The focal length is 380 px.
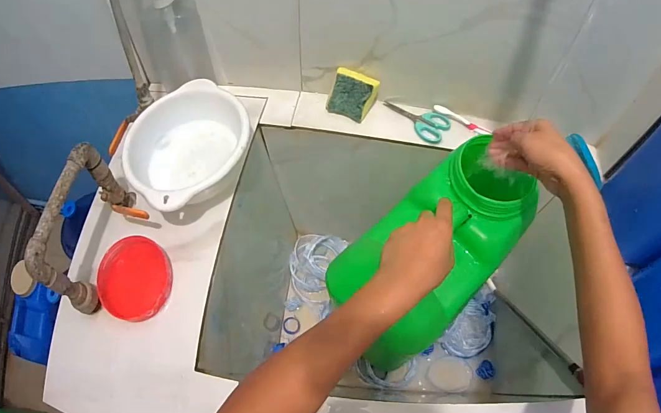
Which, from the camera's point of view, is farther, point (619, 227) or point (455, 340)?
point (455, 340)

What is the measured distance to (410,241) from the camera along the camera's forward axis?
0.390 metres

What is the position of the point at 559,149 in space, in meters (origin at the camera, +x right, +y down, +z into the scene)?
(0.233, -0.062, 0.341)

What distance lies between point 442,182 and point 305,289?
0.512m

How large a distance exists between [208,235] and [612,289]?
1.702 feet

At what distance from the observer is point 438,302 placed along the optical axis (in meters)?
0.450

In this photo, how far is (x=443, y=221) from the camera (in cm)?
40.6

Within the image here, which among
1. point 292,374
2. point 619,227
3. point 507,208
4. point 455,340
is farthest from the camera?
point 455,340

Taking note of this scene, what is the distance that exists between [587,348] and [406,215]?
1.003ft

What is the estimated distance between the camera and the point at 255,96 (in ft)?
2.220

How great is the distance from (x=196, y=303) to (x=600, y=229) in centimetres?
50.3

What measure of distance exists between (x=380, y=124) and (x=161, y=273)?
0.428 metres

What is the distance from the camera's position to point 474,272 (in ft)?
1.572

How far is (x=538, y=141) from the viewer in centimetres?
35.8

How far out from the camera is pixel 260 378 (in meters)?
0.313

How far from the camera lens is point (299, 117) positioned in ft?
2.142

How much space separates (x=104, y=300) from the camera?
494mm

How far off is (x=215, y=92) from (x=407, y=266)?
41.7 cm

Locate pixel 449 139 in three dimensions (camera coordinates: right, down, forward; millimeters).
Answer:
(200, -115, 625)

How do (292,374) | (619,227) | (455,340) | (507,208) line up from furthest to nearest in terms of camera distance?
(455,340) > (619,227) > (507,208) > (292,374)

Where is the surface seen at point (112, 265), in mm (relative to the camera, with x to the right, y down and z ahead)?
(-324, 81, 493)

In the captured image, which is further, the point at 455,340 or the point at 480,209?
the point at 455,340

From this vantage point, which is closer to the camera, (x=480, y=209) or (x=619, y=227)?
(x=480, y=209)
